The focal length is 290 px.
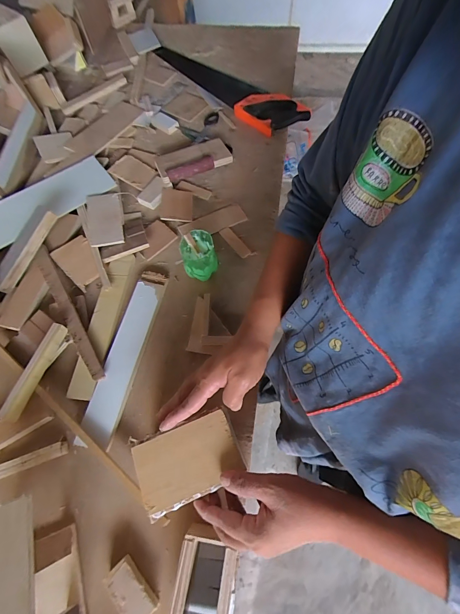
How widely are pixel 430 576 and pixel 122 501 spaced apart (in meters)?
0.336

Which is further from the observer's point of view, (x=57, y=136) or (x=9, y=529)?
(x=57, y=136)

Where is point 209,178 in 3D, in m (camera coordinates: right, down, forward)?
(-0.044, -0.272, 0.611)

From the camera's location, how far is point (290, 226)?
35.4cm

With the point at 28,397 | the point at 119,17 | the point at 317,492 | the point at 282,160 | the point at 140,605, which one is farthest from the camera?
the point at 119,17

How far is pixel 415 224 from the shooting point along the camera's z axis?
0.176m

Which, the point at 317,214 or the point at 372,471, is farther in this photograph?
the point at 317,214

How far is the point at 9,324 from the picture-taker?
0.470 metres

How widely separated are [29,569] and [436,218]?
0.448 m

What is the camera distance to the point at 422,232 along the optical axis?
0.567 ft

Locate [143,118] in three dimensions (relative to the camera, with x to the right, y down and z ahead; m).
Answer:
(-0.205, -0.447, 0.682)

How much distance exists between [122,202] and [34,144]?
10.53 inches

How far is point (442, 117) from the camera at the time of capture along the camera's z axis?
16.5 cm

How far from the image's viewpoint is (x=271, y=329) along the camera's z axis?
0.334m

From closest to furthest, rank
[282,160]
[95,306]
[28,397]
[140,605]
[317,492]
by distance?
[317,492]
[140,605]
[28,397]
[95,306]
[282,160]

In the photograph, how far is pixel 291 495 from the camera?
271mm

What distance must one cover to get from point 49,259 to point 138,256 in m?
0.150

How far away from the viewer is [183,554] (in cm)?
30.4

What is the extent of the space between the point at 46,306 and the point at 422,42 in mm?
545

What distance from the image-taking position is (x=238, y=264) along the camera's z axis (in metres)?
0.518

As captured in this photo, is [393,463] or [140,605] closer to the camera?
[393,463]

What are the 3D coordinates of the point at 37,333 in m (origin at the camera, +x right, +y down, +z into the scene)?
(-0.306, 0.042, 0.458)

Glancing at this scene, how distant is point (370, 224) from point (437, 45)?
0.102m
